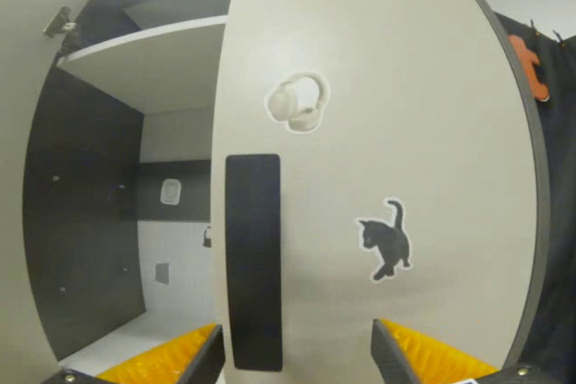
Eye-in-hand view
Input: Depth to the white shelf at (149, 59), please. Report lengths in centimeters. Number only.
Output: 27.8
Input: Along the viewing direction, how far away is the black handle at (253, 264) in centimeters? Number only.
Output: 14.3
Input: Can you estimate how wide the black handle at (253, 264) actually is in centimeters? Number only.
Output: 2.9
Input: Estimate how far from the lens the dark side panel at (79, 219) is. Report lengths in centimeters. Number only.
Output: 30.6
